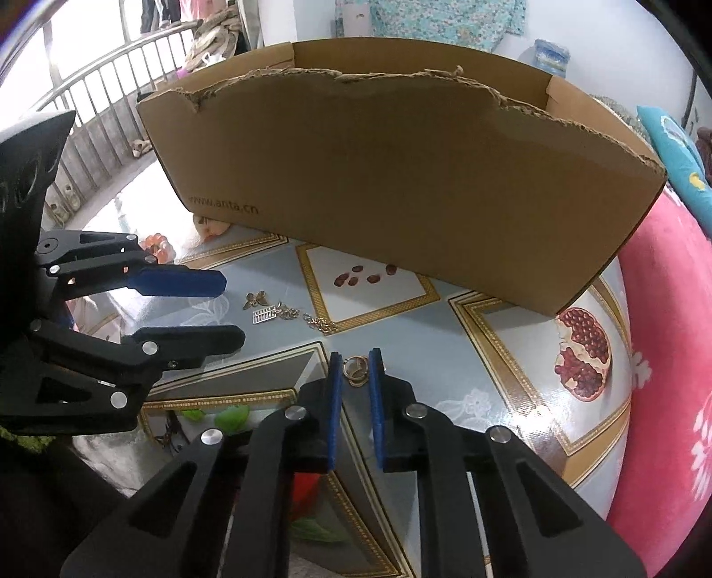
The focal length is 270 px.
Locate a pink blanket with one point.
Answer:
(668, 355)

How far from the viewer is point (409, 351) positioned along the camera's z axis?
5.30 inches

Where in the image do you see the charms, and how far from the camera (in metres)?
(264, 316), 0.148 metres

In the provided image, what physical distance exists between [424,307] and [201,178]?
0.554ft

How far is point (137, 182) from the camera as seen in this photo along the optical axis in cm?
26.7

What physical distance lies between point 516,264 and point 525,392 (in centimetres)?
6.7

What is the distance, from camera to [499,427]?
6.8 cm

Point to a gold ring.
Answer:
(356, 368)

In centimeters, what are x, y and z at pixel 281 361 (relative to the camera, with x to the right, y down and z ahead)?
(-3.7, 3.4, 13.4)

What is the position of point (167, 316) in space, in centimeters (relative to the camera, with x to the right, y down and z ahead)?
(-12.3, 1.4, 15.1)

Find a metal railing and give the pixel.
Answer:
[89,90]

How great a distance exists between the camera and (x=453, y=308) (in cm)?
14.6

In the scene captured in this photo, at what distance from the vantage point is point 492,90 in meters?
0.061

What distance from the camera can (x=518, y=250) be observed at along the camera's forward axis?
0.369ft

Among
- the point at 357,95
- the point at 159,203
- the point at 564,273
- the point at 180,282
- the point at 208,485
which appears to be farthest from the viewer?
the point at 159,203

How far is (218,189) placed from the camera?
0.161m

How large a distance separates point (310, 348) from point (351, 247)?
0.213 ft

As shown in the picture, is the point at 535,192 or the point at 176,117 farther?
the point at 176,117

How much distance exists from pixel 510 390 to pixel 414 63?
30.7 cm

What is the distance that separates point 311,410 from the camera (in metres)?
0.085

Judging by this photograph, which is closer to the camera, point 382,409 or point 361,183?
point 382,409
